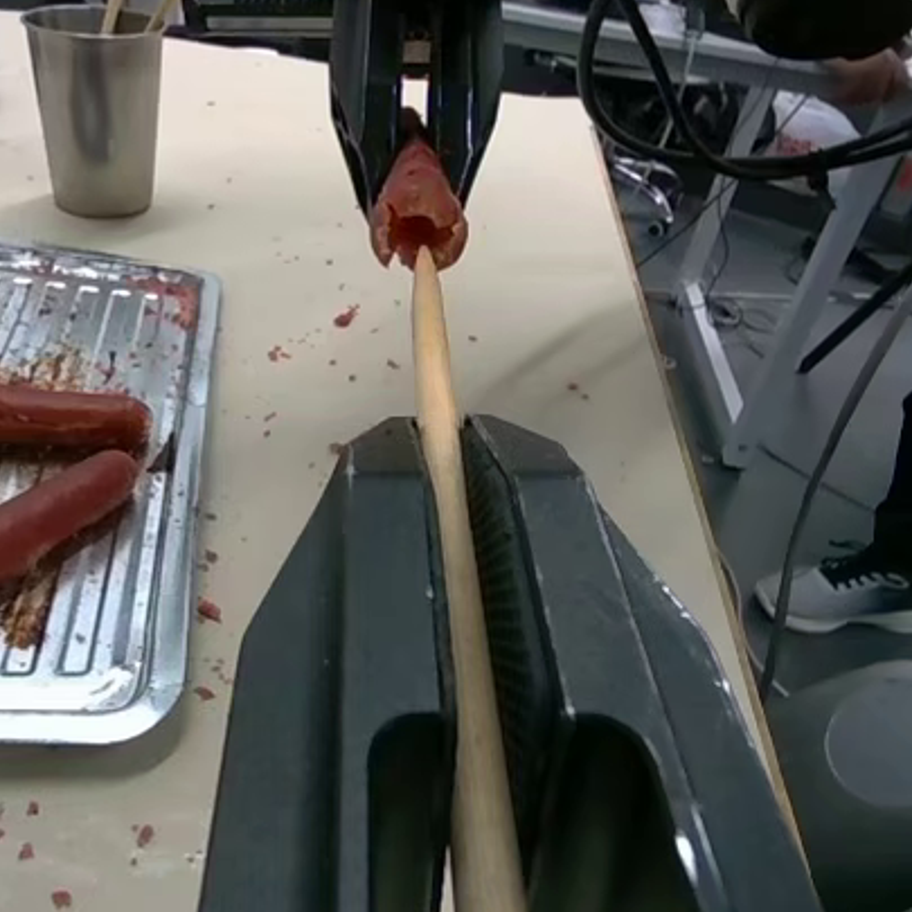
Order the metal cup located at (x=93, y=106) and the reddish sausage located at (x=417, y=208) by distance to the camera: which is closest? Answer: The reddish sausage
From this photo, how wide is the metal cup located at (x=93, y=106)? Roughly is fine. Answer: Around 5 cm
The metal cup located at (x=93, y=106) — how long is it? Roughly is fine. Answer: Around 11 cm
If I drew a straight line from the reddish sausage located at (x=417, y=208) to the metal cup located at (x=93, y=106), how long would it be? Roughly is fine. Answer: Around 31 cm
